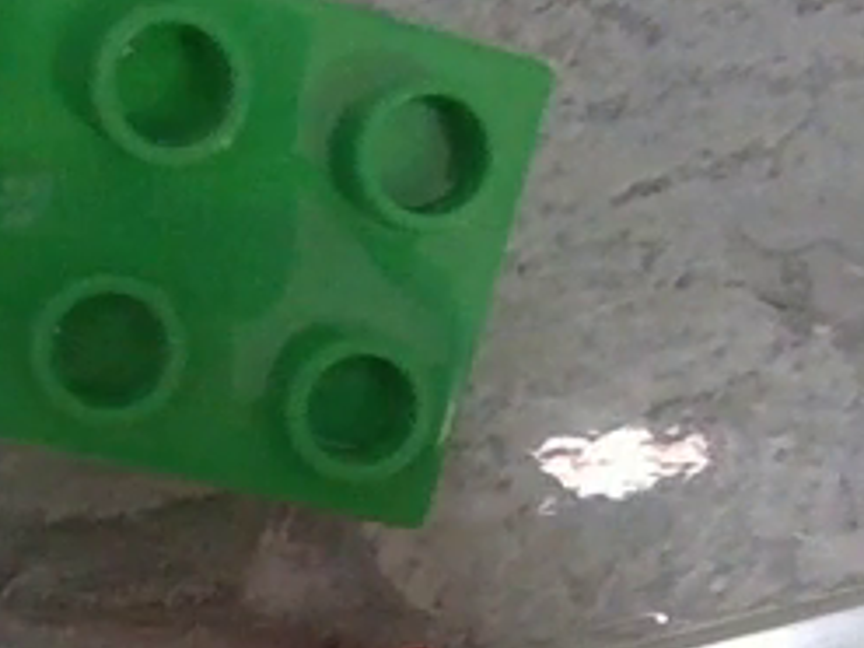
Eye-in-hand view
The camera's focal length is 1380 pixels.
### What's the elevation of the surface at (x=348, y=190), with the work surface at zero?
Roughly 2.1cm

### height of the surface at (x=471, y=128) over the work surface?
Roughly 2.2cm

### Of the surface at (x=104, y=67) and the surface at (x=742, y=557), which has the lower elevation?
The surface at (x=742, y=557)

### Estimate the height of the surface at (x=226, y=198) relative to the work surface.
Roughly 2.0cm

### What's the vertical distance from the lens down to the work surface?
Roughly 10.6cm

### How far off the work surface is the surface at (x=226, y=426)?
Roughly 1.9cm

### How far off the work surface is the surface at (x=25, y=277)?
Roughly 1.9cm

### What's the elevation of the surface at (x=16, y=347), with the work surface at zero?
Roughly 1.9cm

